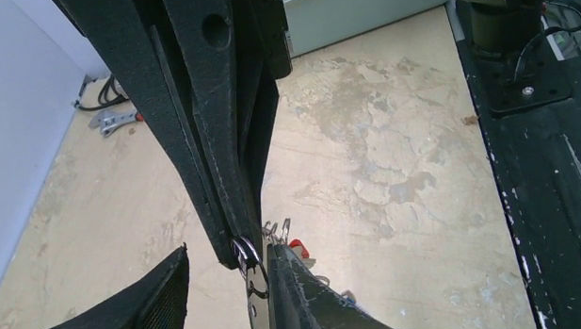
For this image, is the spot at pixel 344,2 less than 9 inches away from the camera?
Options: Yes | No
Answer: No
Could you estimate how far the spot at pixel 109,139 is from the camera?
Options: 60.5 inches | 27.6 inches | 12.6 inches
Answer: 27.6 inches
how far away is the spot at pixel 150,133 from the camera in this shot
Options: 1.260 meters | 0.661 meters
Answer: 0.661 meters
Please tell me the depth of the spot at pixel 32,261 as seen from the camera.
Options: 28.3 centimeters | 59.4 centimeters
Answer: 59.4 centimeters
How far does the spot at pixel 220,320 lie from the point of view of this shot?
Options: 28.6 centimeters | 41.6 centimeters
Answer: 41.6 centimeters
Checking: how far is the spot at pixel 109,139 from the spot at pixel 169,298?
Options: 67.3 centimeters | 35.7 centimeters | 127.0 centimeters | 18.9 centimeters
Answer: 67.3 centimeters
